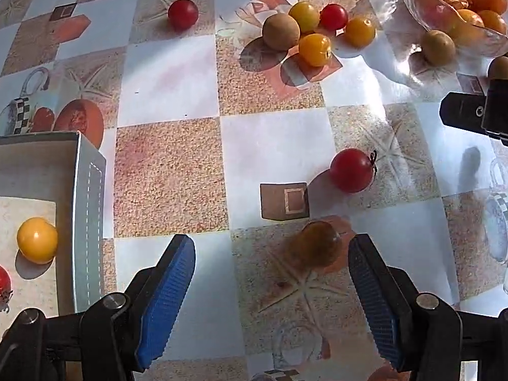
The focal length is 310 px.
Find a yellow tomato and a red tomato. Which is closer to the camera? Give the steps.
Yellow tomato: pixel (36, 237), depth ≈ 12.4 cm
Red tomato: pixel (353, 170), depth ≈ 15.3 cm
Comparison: 12.4 < 15.3
Closer: yellow tomato
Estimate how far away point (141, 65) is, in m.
0.191
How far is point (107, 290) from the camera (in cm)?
14.0
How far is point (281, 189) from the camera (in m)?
0.167
